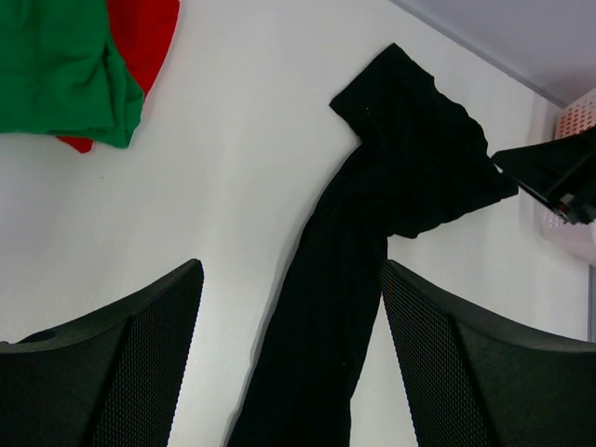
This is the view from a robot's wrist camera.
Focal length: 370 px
- Would shoving the black cloth at (421, 171) rightward bring it closer to the middle of the picture?
= no
- Suppose the planner mirrors the frame horizontally. Which side, right or left, holds the green cloth t-shirt at (67, 84)?
= right
